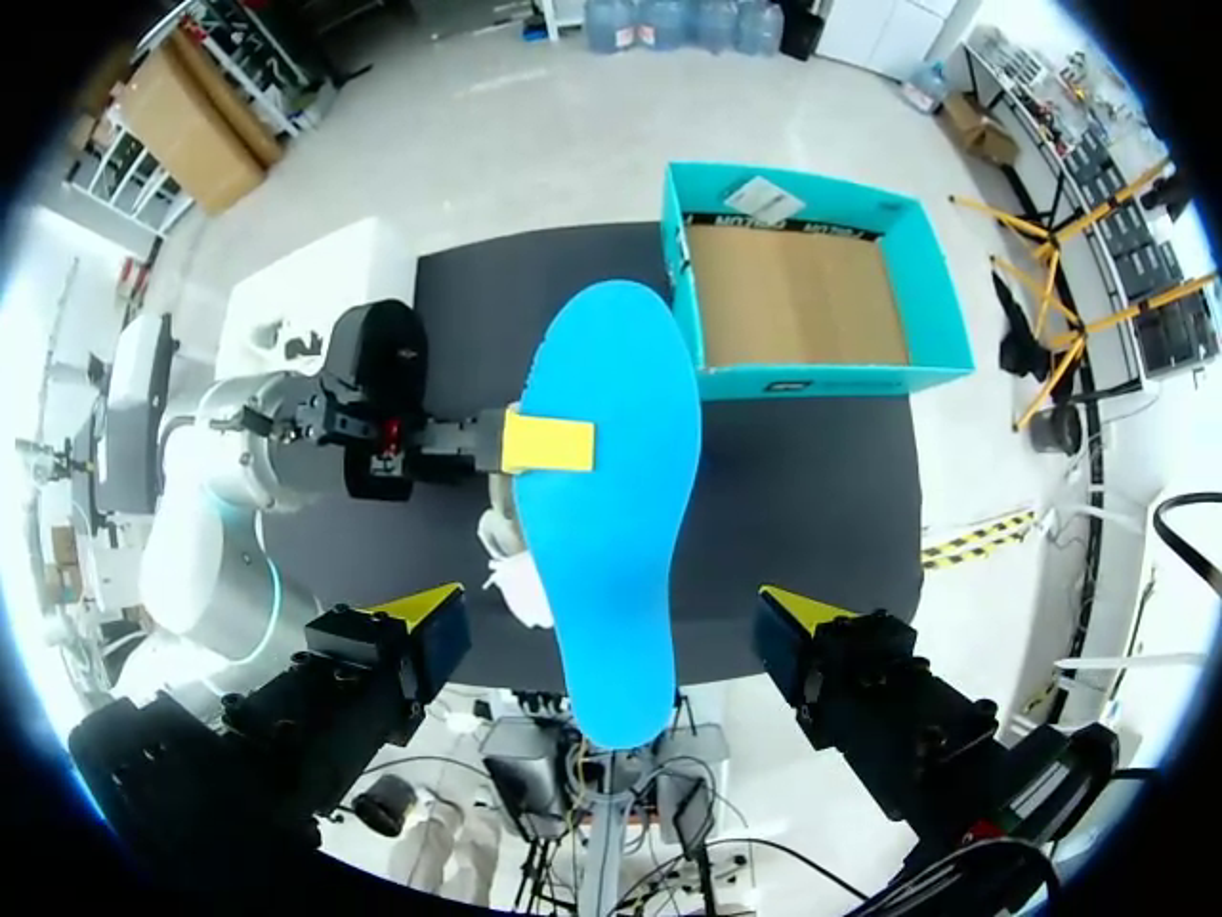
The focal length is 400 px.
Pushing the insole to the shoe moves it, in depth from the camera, farther
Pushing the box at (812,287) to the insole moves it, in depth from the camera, closer
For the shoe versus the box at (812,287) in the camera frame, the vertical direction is down.
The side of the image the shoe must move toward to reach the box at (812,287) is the right.
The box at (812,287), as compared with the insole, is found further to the right in the image.
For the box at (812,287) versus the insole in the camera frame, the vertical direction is up.
